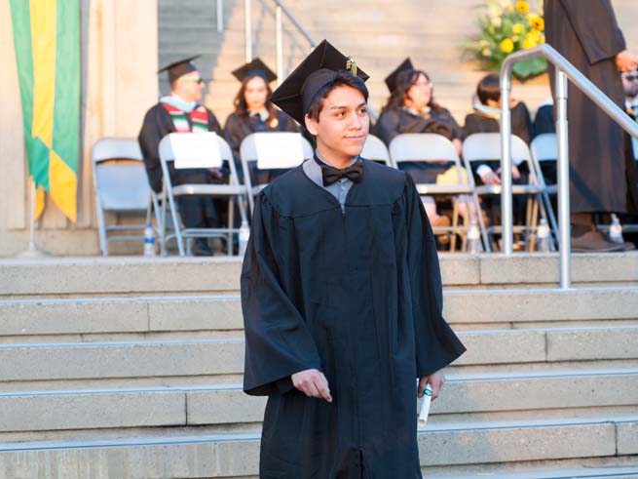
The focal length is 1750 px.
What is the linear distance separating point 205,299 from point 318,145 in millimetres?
3291

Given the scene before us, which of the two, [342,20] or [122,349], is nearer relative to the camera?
[122,349]

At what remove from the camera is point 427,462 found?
293 inches

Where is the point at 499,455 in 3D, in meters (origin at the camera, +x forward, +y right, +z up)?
(7.57, 0.78, -0.93)

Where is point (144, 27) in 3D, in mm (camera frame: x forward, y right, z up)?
(13526, -1348, 1634)

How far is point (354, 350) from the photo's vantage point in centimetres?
506

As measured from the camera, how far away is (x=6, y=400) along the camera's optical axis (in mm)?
7583

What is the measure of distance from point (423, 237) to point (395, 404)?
1.88 feet

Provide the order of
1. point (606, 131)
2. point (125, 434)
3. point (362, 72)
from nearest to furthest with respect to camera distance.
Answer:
point (362, 72) < point (125, 434) < point (606, 131)

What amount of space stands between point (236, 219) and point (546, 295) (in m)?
4.80

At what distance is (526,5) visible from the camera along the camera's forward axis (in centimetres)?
1859

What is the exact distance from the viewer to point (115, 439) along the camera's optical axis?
7.53 metres

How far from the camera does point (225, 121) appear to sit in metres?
14.6

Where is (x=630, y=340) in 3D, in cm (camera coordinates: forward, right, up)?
(862, 154, -50)

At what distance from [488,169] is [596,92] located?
3693 mm

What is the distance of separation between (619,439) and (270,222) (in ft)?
10.2

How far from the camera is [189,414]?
301 inches

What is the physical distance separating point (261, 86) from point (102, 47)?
124cm

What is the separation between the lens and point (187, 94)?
1346 centimetres

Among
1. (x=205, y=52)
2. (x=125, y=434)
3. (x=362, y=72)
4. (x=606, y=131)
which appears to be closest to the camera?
(x=362, y=72)

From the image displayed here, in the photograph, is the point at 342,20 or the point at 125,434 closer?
the point at 125,434

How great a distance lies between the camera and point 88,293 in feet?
29.1
